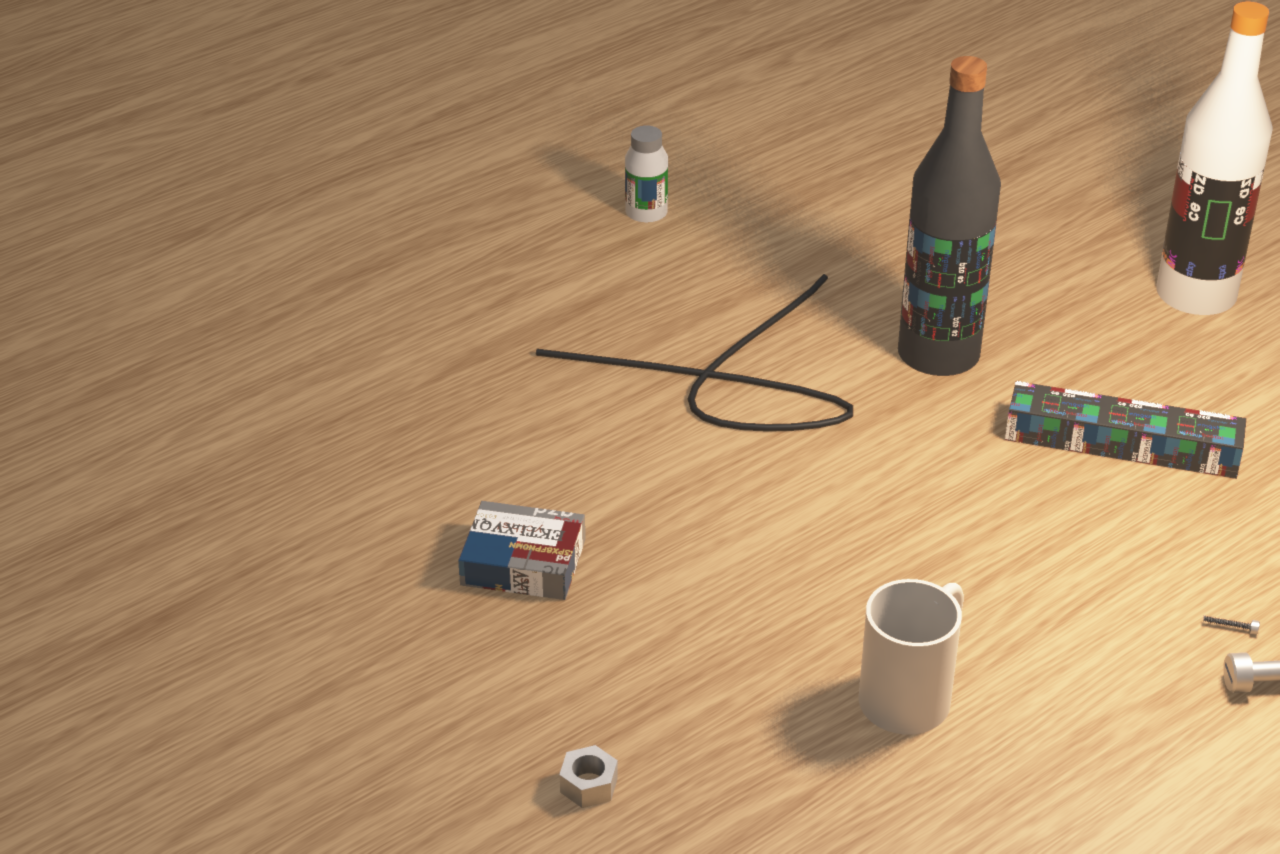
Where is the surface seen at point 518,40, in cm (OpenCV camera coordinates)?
(-13.5, -43.1, 249.2)

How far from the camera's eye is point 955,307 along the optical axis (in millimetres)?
1978

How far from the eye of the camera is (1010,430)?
1948 mm

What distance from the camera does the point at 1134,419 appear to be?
6.309 feet

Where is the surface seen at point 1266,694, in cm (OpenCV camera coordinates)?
(48.3, 20.6, 172.3)

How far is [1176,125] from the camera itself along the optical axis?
2.35m

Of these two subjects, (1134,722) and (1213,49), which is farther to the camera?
(1213,49)

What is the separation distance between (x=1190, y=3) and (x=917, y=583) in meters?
1.14

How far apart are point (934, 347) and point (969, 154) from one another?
0.20 m

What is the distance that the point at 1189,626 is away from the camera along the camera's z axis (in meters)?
1.78

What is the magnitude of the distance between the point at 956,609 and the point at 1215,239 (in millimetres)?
569

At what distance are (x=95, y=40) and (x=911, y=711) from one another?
4.332 ft

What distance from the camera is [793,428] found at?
6.444 ft

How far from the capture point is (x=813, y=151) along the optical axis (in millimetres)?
2316

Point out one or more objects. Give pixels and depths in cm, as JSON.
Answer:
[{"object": "box", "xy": [1126, 429], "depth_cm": 191.5}, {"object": "bottle", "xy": [646, 176], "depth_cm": 218.3}]

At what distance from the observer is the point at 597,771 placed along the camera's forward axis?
165.9 cm

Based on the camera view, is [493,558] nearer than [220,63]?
Yes

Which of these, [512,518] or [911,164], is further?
[911,164]
